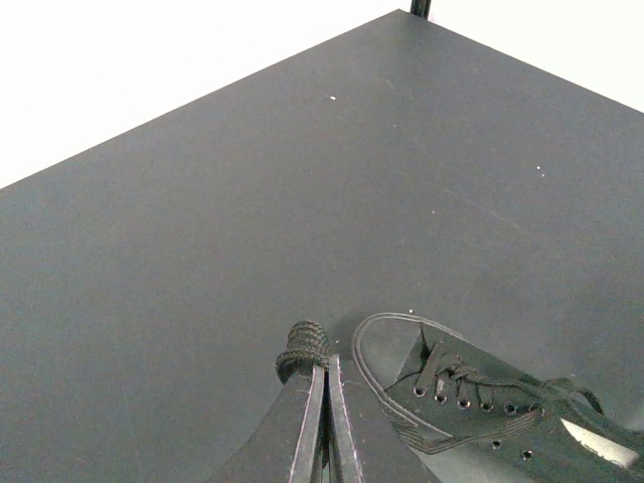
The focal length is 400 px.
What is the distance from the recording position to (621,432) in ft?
0.894

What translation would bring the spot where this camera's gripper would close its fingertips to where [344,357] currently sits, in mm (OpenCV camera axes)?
(19, 69, 262)

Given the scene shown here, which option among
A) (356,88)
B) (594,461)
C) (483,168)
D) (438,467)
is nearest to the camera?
(594,461)

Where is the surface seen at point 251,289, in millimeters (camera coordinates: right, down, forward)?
(-73, 45, 401)

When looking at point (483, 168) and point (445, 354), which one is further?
point (483, 168)

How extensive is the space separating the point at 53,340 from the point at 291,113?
408mm

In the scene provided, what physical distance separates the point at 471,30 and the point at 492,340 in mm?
651

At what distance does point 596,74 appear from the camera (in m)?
0.633

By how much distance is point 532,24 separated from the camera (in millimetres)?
667

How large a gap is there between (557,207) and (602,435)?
27.3cm

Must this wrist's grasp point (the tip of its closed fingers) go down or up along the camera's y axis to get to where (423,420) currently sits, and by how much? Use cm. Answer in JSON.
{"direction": "down", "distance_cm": 9.9}

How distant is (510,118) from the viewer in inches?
22.29

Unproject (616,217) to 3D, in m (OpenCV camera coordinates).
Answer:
(0.340, -0.031, 0.452)

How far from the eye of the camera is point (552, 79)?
62.3 centimetres

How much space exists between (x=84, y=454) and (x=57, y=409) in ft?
0.162

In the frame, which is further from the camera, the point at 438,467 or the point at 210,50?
the point at 210,50

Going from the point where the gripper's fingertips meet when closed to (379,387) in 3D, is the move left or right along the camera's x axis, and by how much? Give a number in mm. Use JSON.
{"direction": "right", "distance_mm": 43}

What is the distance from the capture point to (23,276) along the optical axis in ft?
1.357

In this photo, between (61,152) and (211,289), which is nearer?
(211,289)

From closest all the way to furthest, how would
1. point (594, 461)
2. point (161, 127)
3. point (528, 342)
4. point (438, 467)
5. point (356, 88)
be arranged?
point (594, 461), point (438, 467), point (528, 342), point (161, 127), point (356, 88)

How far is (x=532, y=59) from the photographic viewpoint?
0.696 metres

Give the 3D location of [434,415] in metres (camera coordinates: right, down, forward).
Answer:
(0.083, 0.127, 0.293)

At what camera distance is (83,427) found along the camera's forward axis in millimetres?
325

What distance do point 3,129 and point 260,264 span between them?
349 mm

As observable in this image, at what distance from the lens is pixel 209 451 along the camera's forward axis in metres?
0.313

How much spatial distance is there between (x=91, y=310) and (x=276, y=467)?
0.407 m

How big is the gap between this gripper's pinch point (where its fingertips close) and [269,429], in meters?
0.036
